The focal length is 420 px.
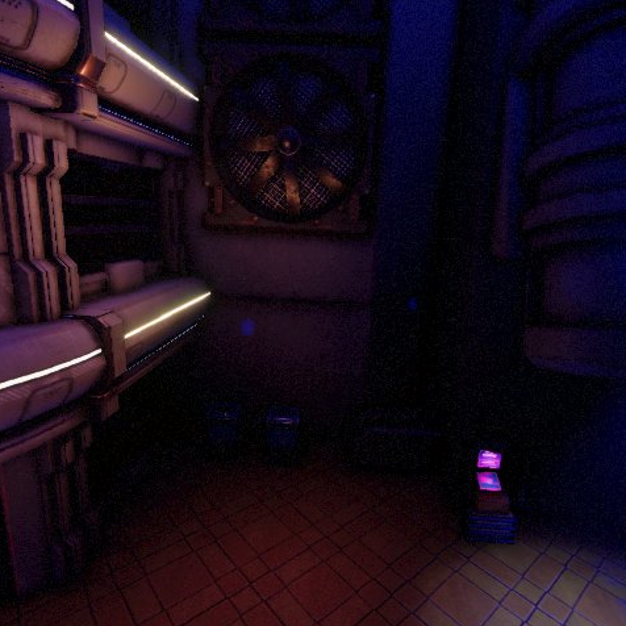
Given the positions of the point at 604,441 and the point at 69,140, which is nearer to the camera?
the point at 69,140

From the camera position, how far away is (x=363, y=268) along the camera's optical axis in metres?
11.2

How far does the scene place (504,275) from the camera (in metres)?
8.55

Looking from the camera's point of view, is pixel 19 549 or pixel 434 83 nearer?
pixel 19 549

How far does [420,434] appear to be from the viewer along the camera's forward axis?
33.9ft

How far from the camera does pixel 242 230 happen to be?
1059 centimetres

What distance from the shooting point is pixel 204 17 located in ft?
30.9

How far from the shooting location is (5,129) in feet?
19.2

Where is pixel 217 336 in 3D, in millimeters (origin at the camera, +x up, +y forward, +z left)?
(-648, 12054, 2637)

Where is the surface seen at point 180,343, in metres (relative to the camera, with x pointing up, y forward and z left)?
(-0.77, 10.71, 3.24)

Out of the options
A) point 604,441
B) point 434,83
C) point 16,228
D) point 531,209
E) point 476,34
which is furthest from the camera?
point 434,83

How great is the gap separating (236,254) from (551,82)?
26.3 ft

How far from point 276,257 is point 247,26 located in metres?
5.19

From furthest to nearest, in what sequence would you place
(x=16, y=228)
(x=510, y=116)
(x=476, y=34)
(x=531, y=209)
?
(x=476, y=34)
(x=510, y=116)
(x=531, y=209)
(x=16, y=228)

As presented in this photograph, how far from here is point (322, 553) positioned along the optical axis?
8.20 meters

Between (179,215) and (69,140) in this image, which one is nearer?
(69,140)

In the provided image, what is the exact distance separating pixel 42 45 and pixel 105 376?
15.0 feet

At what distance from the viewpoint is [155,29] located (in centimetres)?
994

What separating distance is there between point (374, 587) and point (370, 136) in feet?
30.1

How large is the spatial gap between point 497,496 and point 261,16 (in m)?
11.4

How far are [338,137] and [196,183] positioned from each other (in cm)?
393

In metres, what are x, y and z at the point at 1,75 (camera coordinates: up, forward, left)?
(2.81, 5.27, 3.66)

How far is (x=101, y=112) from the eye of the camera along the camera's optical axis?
7043mm
